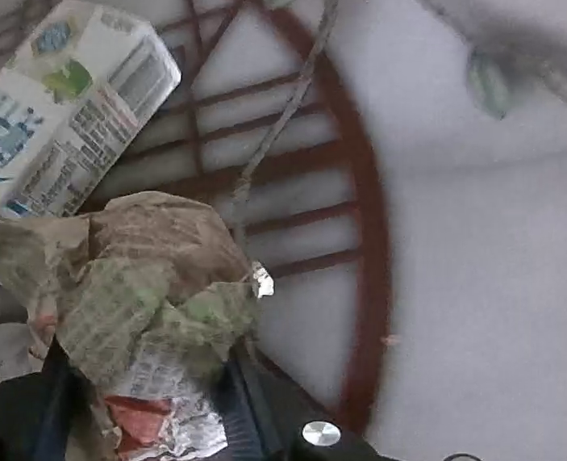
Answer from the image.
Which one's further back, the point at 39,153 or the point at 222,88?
The point at 222,88.
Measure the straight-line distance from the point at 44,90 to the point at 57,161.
About 26 mm.
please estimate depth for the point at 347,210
About 158 mm.
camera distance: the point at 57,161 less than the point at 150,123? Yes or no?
Yes.
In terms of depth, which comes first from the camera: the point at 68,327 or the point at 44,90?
The point at 68,327.
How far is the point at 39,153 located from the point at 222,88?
About 74 mm.
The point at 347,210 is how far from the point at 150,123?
About 82 mm.
